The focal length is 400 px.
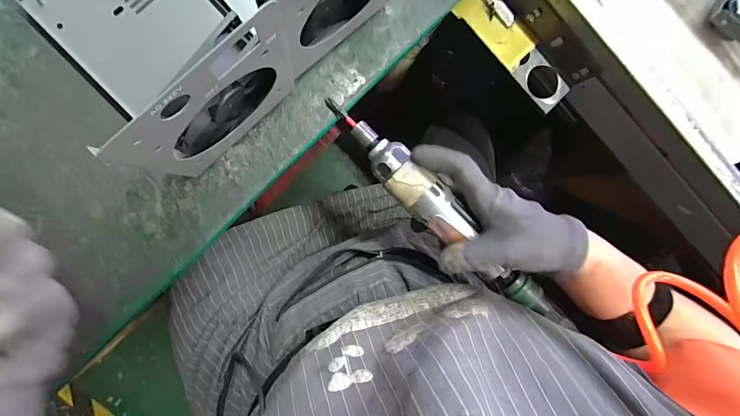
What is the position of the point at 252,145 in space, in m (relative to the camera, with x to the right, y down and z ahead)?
(-0.104, -0.055, 0.350)

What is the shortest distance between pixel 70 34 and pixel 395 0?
0.892ft

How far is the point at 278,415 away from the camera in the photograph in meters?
0.264

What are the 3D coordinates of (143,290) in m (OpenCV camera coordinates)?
(-0.195, 0.071, 0.343)

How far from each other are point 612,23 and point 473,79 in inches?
20.74

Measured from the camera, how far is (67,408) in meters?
1.039

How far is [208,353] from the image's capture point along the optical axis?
465 millimetres

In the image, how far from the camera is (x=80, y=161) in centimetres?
33.3

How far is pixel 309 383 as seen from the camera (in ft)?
0.926

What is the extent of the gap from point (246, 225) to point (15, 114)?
25.0 cm

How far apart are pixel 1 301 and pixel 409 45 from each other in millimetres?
342

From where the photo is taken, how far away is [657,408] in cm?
22.4

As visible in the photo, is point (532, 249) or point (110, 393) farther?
point (110, 393)

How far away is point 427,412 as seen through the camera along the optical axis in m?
0.209

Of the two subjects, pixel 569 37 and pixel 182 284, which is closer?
pixel 569 37

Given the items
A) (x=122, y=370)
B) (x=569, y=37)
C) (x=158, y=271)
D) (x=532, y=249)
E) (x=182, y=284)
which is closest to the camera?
(x=532, y=249)

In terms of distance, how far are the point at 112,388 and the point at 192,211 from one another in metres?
1.020

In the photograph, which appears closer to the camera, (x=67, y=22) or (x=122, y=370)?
(x=67, y=22)

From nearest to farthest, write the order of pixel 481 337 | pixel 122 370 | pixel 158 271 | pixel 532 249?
pixel 481 337
pixel 532 249
pixel 158 271
pixel 122 370

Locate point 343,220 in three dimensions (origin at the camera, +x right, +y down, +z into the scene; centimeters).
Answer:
(-3.8, 1.8, 57.3)

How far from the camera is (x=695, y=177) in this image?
44.5 centimetres

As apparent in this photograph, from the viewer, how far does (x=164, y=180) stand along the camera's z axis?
34.1 cm

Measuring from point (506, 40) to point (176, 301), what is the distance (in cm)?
49.6
